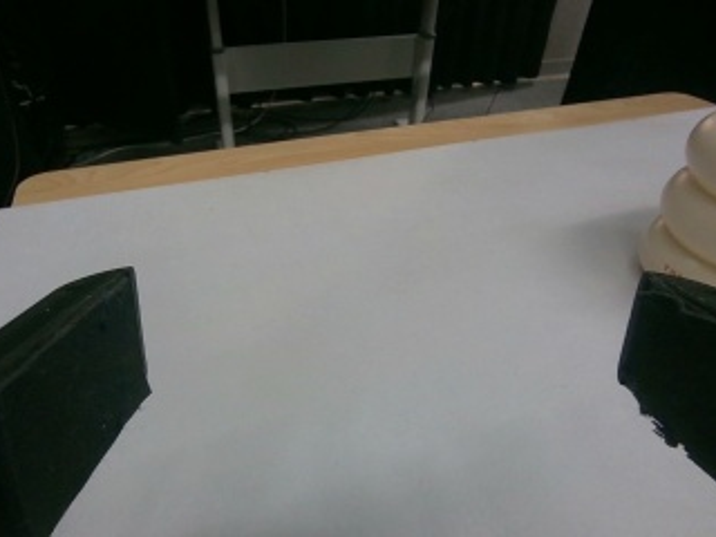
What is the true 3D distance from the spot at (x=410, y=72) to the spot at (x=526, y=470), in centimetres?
Estimated: 180.0 centimetres.

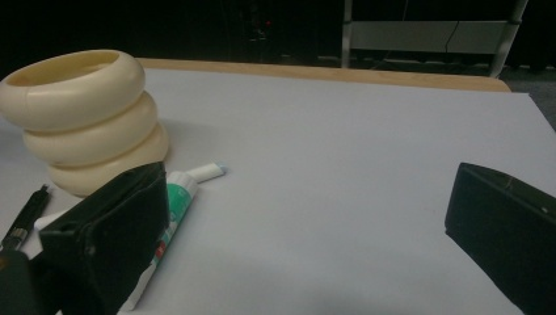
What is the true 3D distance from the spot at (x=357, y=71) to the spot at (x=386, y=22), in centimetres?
Estimated: 124.3 centimetres.

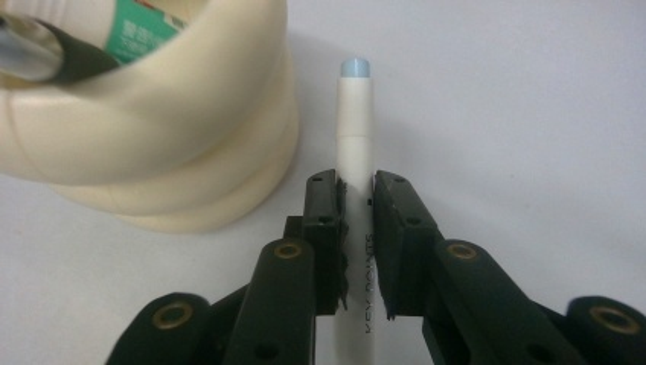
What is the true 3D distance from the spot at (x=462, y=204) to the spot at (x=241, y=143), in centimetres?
Estimated: 11.3 centimetres.

